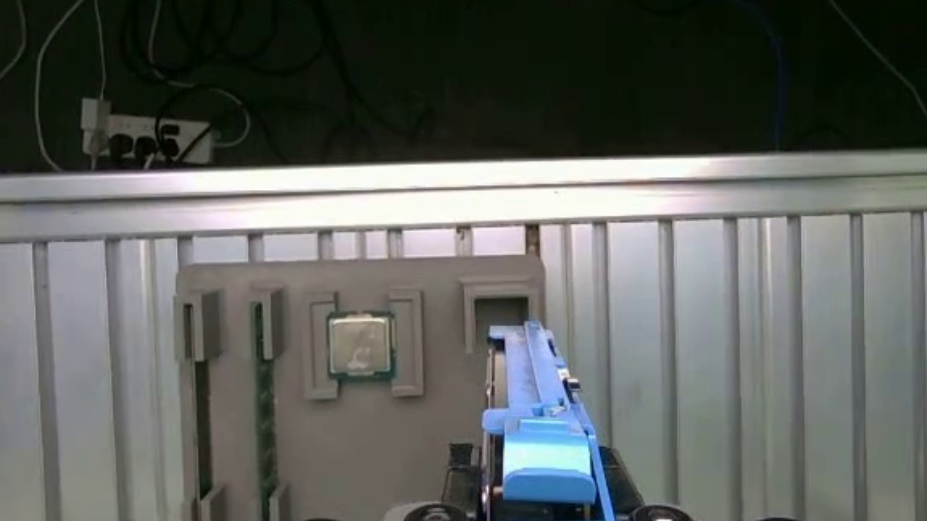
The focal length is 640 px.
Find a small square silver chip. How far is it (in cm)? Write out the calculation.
Pixel: (361, 347)
Opposite edges: (360, 313), (360, 378)
Size in pixels = 378 − 313 = 65 px
Physical size ≈ 3.6 cm
Distance = focal length × physical size / size in pixels = 640 × 3.6 / 65 = 35.4 cm
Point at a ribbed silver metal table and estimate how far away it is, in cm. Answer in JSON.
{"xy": [792, 347], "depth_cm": 38.7}
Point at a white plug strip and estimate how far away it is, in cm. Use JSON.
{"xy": [145, 128], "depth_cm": 114.1}
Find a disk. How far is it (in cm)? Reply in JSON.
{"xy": [527, 386], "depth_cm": 17.8}
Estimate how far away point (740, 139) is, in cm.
124.4
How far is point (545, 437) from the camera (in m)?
0.13
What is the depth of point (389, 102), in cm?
118.8
